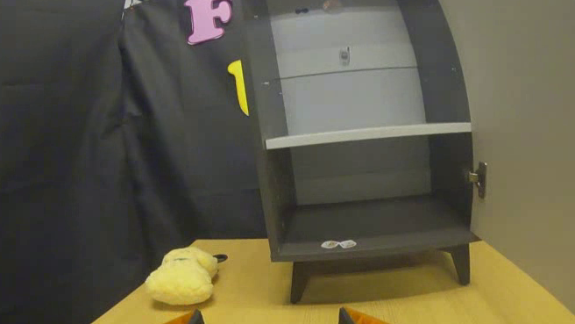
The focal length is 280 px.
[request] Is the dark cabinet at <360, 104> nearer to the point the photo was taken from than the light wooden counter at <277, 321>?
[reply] no
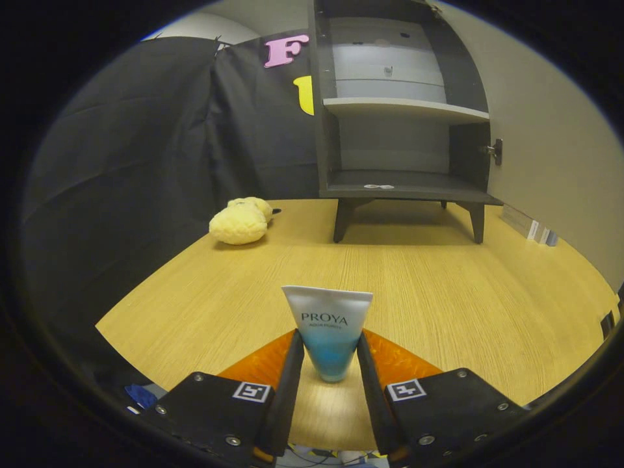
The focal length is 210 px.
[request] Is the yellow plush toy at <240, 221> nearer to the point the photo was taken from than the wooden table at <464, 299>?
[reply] no
